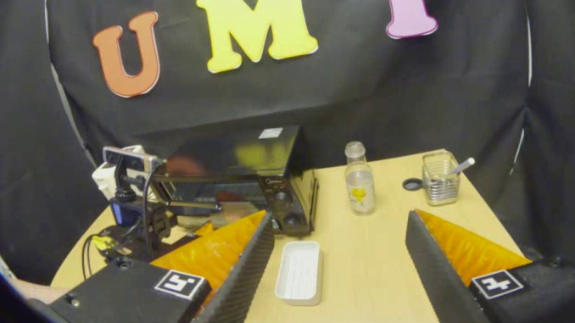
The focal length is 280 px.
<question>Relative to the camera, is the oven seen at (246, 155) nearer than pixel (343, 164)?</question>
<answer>yep</answer>
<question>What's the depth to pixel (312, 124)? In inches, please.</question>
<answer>approximately 33.8 inches</answer>
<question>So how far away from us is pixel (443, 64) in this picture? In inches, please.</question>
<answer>approximately 26.5 inches</answer>
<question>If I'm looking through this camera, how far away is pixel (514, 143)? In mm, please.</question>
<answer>approximately 759 millimetres</answer>
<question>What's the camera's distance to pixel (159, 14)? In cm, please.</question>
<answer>approximately 72.5 centimetres</answer>
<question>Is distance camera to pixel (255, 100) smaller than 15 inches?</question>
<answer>nope</answer>
